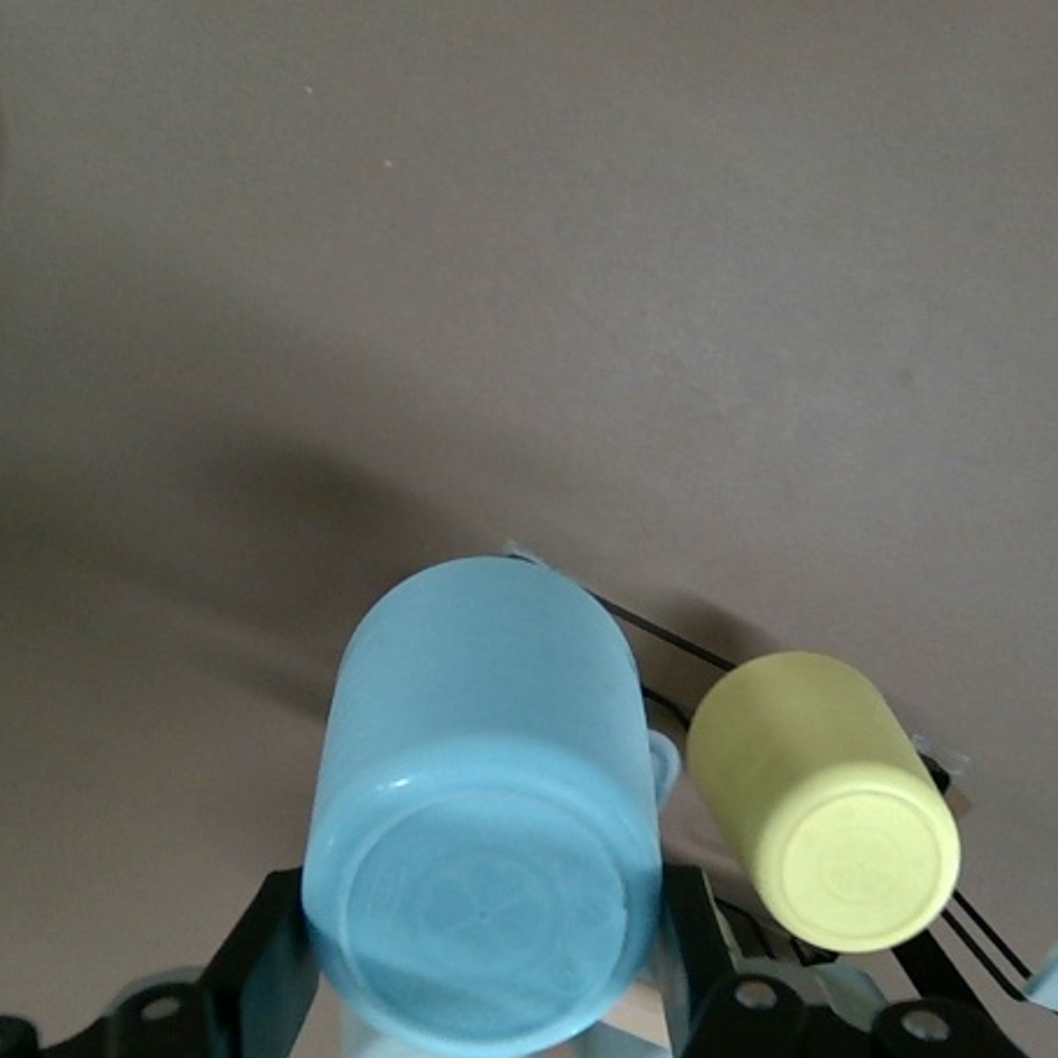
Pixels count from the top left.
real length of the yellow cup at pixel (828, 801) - 4 in.
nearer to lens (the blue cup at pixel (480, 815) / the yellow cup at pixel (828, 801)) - The blue cup.
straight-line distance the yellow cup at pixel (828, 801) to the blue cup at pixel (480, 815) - 6 in.
